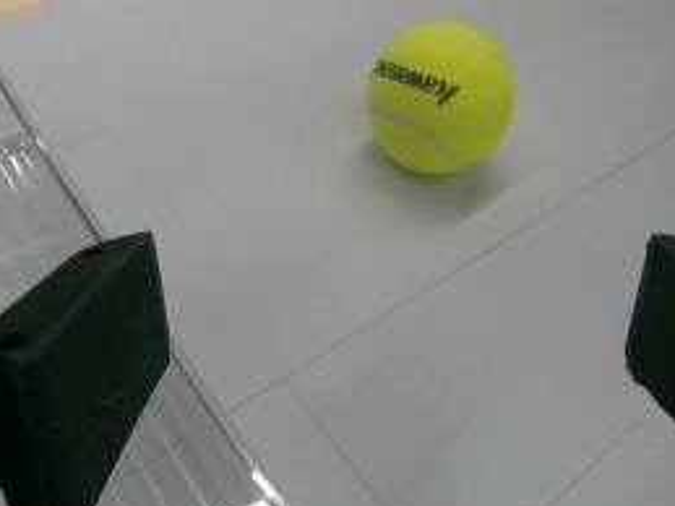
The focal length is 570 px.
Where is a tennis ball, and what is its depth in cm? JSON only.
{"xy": [441, 89], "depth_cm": 22.9}
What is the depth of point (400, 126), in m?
0.242
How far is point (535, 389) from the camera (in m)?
0.214
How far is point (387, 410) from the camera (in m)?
0.204
